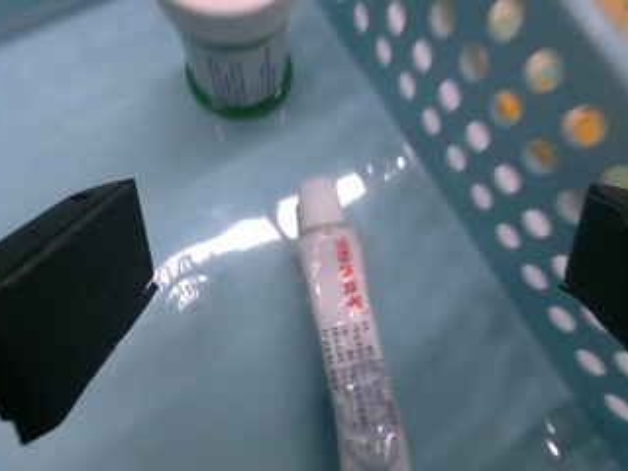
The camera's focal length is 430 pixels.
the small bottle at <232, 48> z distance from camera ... 0.12 metres
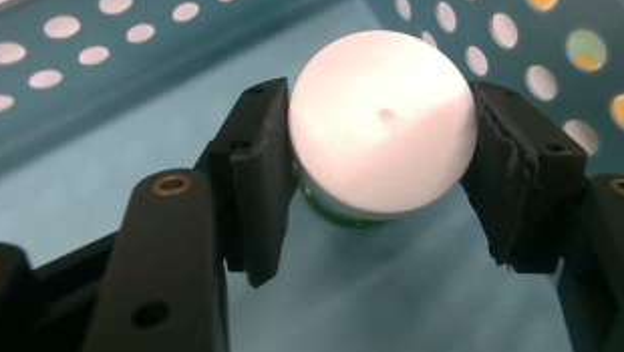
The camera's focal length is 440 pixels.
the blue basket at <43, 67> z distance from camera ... 0.13 metres
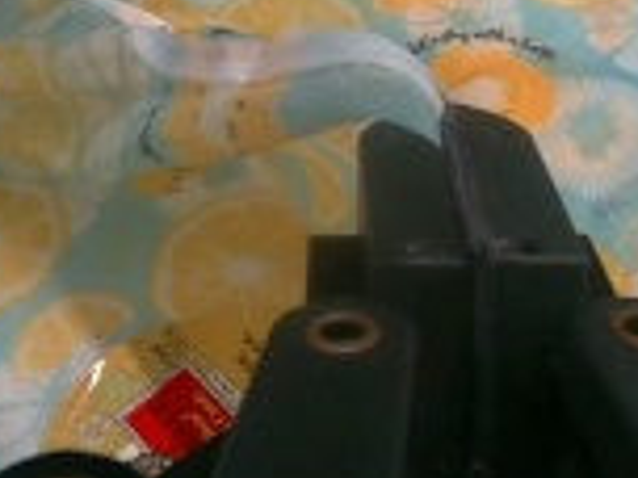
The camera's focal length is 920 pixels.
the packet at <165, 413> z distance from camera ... 0.22 metres
